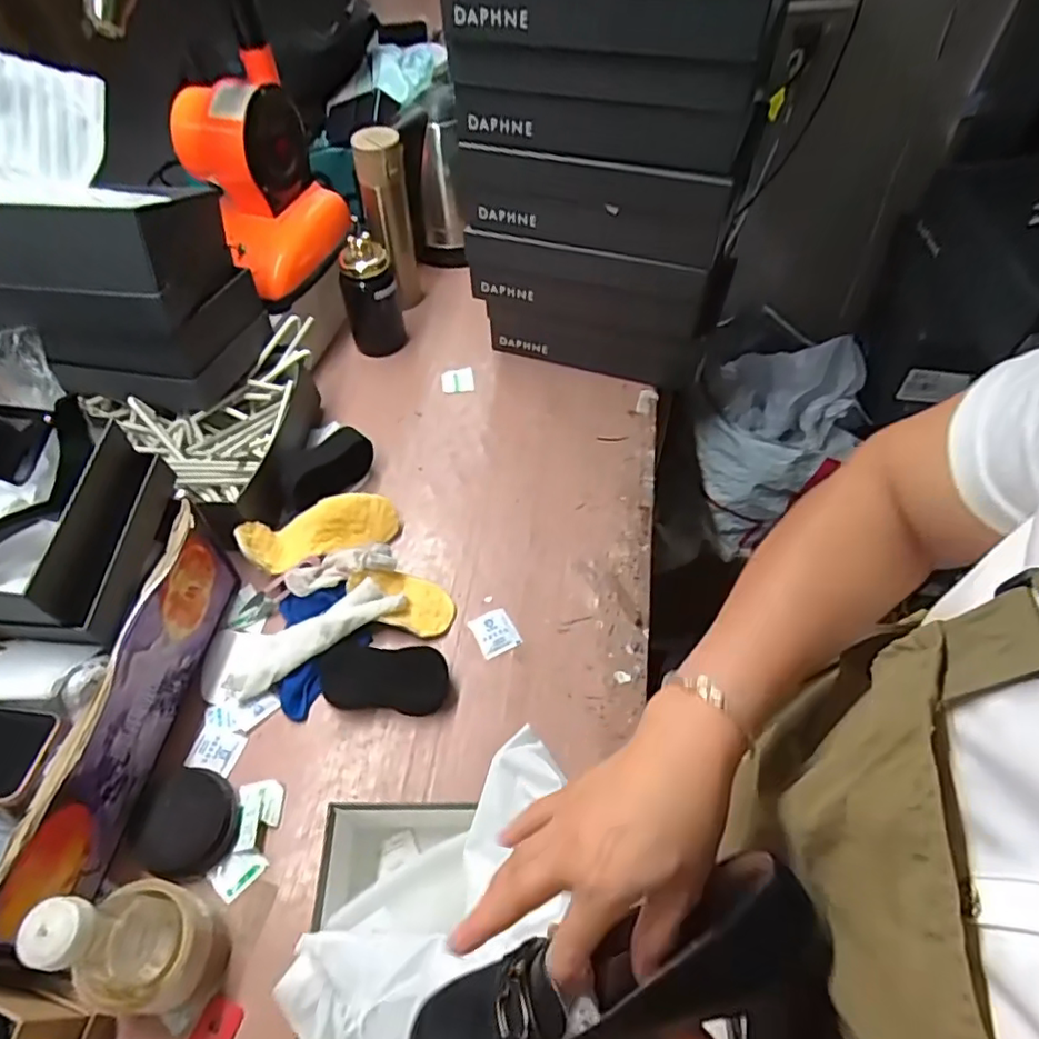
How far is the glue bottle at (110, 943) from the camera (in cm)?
48.1
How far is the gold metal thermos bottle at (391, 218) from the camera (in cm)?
94.5
